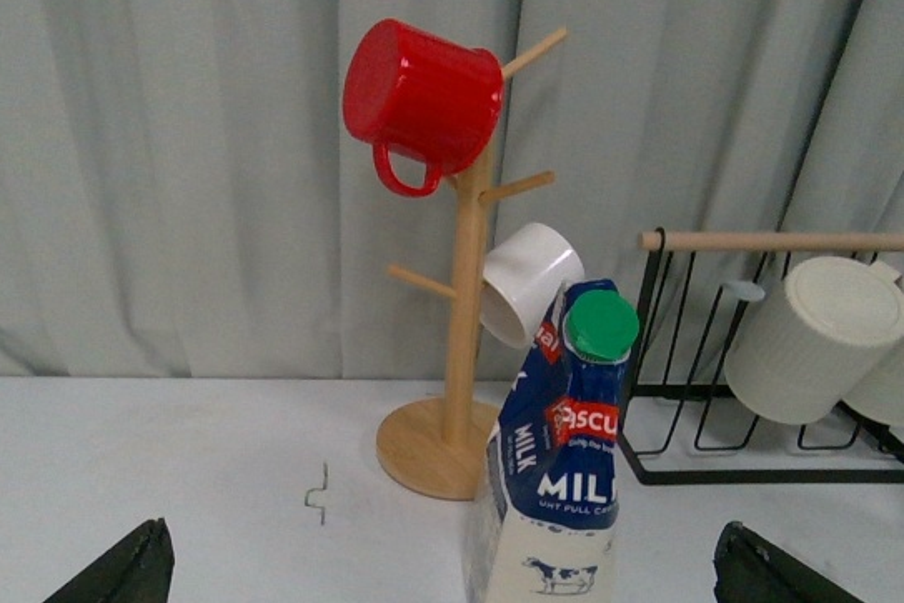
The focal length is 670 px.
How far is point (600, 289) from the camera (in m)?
0.294
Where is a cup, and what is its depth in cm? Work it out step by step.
Position in the image: (422, 97)
Edge pixels: (391, 189), (441, 39)
Apparent size = sqrt((441 - 391)**2 + (189 - 39)**2) = 158 px
Real size ~ 8.2 cm
Distance from the camera = focal length * real size / apparent size = 670 * 8.2 / 158 = 34.8 cm
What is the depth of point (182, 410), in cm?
59.6
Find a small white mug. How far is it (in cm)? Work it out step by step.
Position in the image: (806, 347)
Edge pixels: (772, 291), (859, 379)
Apparent size = sqrt((859 - 772)**2 + (379 - 291)**2) = 124 px
Real size ~ 7.7 cm
Distance from the camera = focal length * real size / apparent size = 670 * 7.7 / 124 = 41.6 cm
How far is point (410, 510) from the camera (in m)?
0.483
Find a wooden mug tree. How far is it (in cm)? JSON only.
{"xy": [432, 438], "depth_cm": 53.1}
